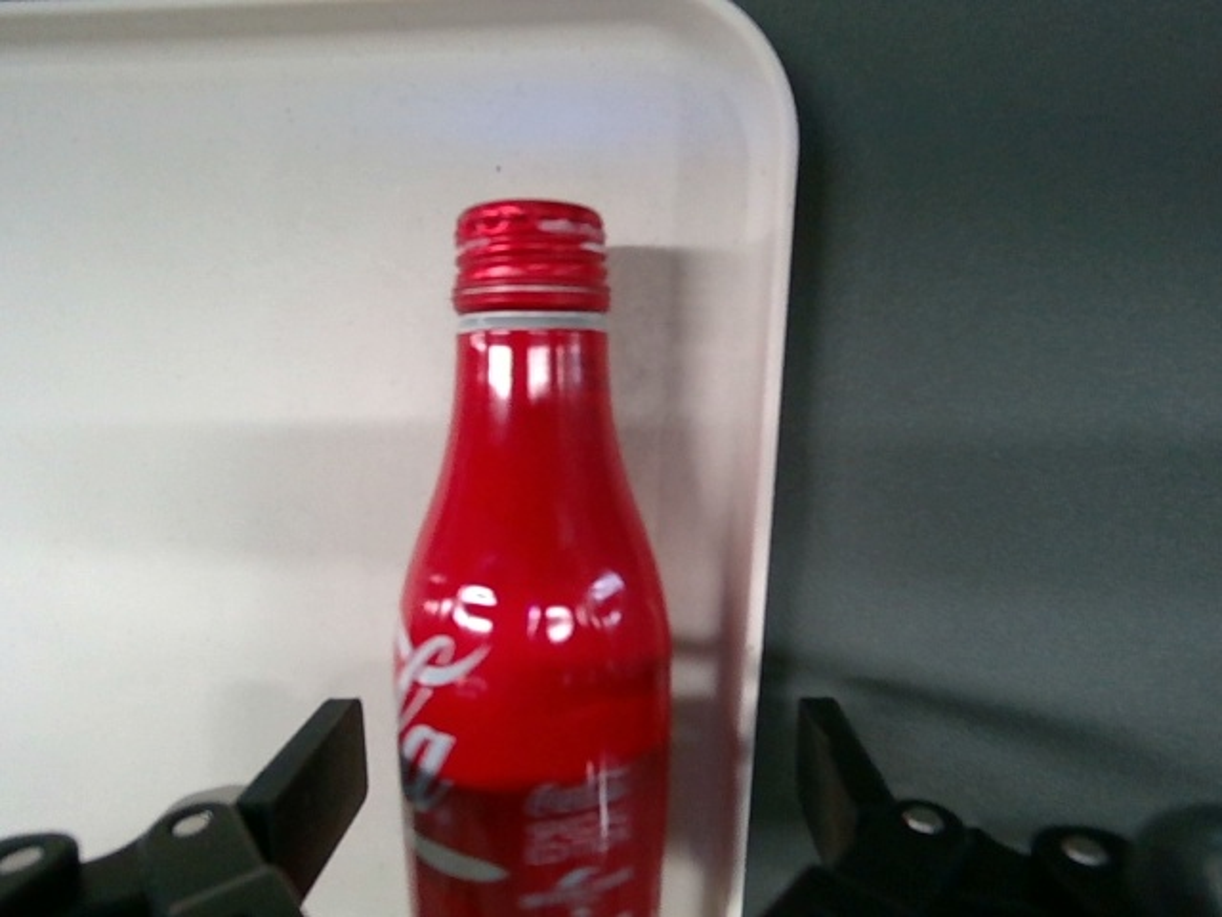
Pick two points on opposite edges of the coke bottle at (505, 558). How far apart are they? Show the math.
True span ≈ 4.5 cm
Endpoints: (413, 558), (652, 558)
Span in the image = 652 − 413 = 239 px
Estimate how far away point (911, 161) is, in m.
0.153
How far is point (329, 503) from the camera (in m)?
0.179
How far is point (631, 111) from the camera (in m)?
0.159
